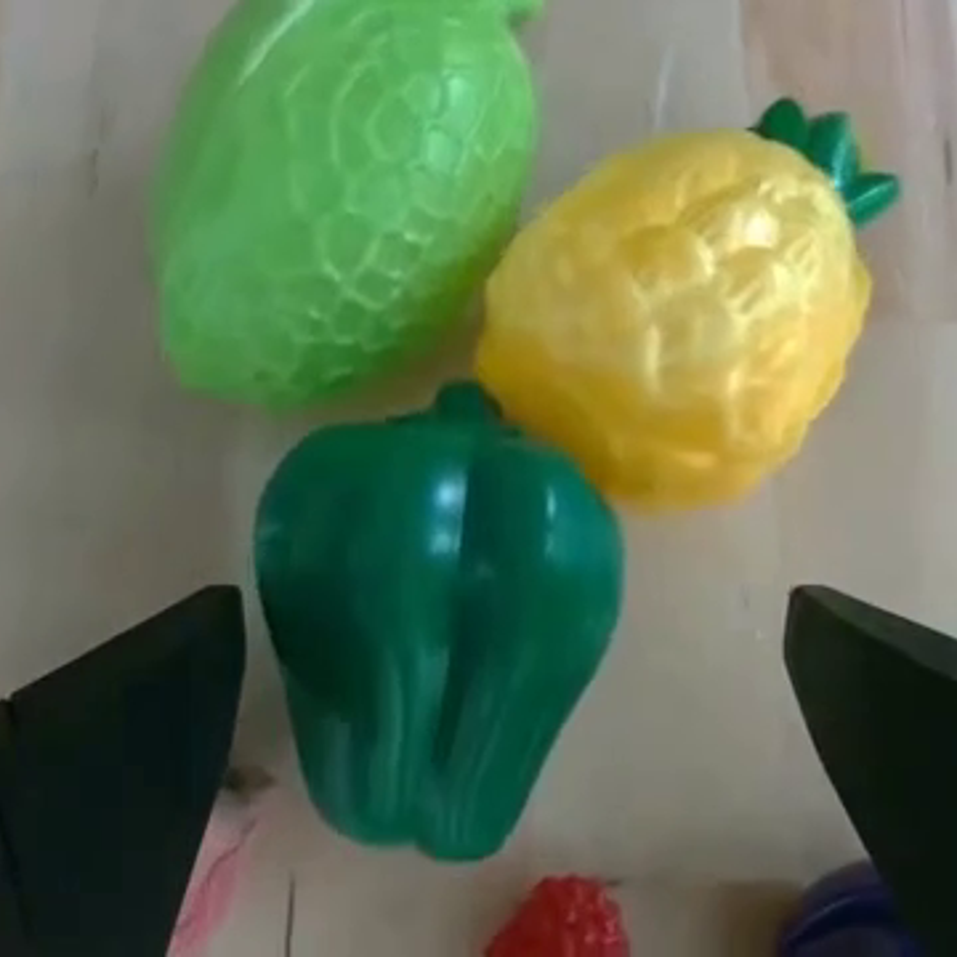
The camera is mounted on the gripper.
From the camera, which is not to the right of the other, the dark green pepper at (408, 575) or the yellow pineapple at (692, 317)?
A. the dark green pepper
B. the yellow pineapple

A. the dark green pepper

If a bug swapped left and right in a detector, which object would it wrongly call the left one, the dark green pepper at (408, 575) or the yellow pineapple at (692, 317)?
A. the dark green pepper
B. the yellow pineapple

B. the yellow pineapple

